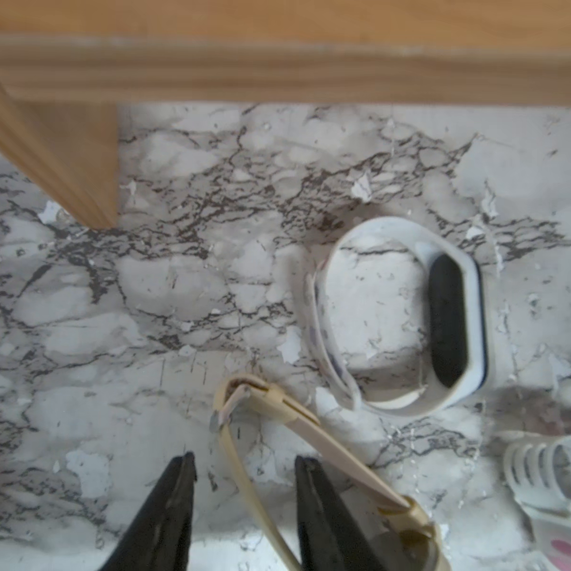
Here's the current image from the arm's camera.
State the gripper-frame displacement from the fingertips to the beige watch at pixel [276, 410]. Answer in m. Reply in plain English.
That's 0.012 meters right, 0.001 meters up and 0.021 meters forward.
